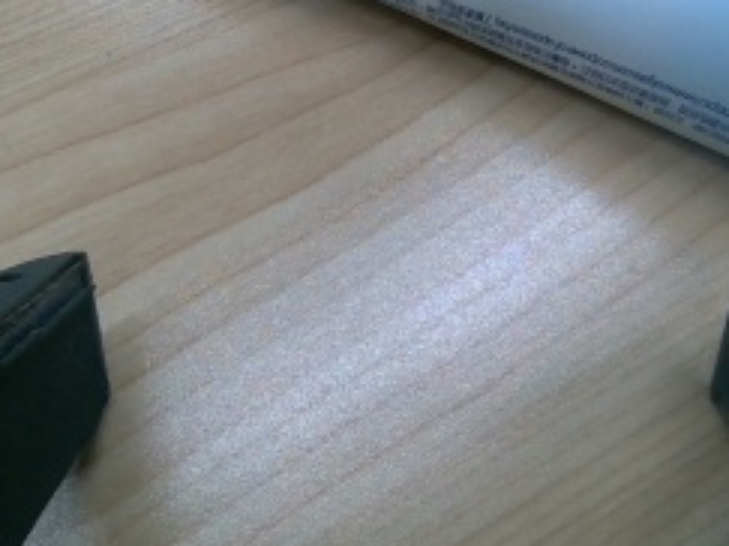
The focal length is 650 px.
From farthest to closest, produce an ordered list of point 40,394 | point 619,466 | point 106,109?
1. point 106,109
2. point 619,466
3. point 40,394

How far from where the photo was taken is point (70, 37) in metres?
0.126

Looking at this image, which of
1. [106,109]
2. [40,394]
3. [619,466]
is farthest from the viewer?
[106,109]

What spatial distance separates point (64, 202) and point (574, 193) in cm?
8.7

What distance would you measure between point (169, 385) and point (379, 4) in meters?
0.084

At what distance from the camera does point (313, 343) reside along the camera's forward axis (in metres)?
0.101

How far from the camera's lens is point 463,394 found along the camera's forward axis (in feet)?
0.322

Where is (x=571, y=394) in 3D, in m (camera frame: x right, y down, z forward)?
(0.032, 0.019, 0.098)

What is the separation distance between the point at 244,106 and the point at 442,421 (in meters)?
0.066

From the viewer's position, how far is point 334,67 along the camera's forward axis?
0.406ft

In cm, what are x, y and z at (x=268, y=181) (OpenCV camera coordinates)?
(-1.7, -1.6, 11.3)

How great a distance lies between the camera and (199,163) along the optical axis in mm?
115

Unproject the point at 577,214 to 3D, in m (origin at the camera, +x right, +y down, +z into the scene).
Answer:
(0.036, -0.010, 0.111)

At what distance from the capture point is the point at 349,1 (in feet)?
0.428

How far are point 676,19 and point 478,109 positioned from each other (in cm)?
3.5

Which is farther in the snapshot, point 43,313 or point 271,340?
point 271,340

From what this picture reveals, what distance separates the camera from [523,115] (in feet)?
0.393

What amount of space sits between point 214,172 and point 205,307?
25mm

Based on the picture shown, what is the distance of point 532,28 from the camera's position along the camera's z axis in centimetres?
10.9

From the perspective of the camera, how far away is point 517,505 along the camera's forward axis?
0.301 ft

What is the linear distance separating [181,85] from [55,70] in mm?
24

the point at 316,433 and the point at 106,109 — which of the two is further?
the point at 106,109

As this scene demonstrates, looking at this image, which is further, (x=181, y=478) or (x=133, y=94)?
(x=133, y=94)
